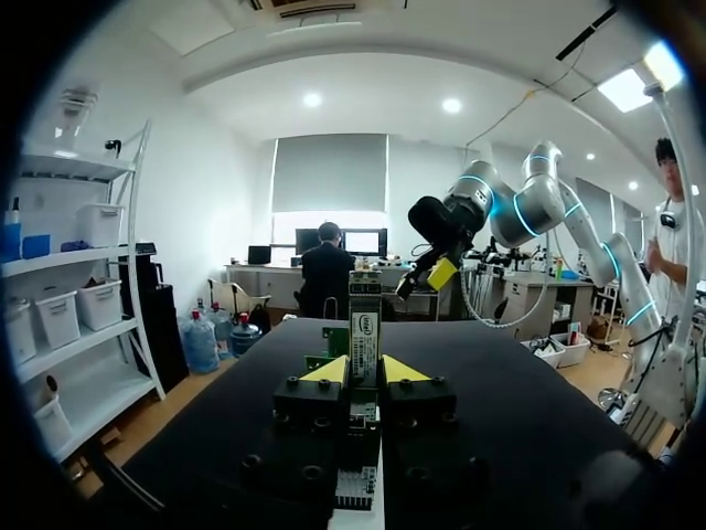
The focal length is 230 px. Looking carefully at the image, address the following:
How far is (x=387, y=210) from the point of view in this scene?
2.99 m

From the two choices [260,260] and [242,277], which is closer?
[260,260]

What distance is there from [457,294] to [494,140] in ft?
7.49

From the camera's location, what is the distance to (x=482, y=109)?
75.10 inches

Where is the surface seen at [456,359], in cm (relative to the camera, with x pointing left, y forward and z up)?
(-20.6, 46.4, -20.0)

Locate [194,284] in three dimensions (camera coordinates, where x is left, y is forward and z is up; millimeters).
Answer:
(1753, 1939, -148)

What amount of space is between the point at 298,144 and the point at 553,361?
13.048 ft

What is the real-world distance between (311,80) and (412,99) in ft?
3.54

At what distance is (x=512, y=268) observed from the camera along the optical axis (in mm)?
1932

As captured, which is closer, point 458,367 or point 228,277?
point 458,367

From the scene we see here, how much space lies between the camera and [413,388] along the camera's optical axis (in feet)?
0.26

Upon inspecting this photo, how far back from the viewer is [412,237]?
3.01 m

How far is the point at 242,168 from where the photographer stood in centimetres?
265.3

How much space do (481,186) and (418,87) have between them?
7.039 ft

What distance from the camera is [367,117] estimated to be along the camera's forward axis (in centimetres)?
243.6

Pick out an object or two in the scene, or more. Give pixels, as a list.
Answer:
- module (364, 320)

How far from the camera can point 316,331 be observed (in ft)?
2.06

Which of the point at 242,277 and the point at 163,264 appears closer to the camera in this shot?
the point at 163,264
